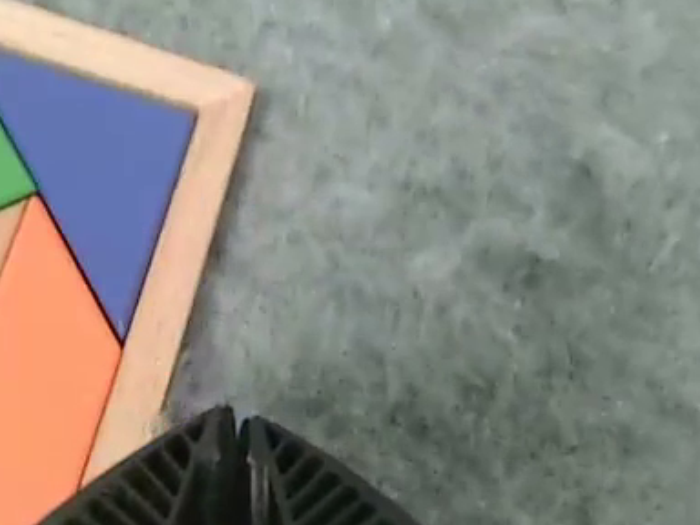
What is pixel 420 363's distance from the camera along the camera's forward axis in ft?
0.567

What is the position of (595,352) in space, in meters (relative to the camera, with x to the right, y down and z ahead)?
(0.054, 0.020, 0.184)

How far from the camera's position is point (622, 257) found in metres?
0.193

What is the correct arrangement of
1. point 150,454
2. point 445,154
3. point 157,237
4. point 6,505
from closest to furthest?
point 150,454 → point 6,505 → point 157,237 → point 445,154

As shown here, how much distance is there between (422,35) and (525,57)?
0.026 m

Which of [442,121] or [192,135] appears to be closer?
[192,135]

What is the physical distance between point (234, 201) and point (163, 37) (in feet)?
0.135

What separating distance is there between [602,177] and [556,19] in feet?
0.139

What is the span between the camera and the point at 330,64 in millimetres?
191

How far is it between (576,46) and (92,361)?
13.9 centimetres

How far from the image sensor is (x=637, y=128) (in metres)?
0.206

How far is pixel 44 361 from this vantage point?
145 mm

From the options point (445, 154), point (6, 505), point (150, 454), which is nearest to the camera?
point (150, 454)

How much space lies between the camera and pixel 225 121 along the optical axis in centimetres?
17.2

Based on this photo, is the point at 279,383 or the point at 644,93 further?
the point at 644,93

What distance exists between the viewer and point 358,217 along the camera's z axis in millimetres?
181

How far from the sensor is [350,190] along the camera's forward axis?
0.182 metres

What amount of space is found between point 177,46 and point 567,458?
123mm

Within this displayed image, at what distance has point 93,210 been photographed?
0.158 meters

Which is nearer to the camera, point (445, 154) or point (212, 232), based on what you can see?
point (212, 232)

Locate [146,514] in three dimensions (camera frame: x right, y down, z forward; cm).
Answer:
(-2.5, 3.1, 9.9)

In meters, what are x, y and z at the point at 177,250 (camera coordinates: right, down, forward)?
(-0.034, -0.002, 0.159)

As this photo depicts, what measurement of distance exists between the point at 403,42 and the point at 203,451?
121mm
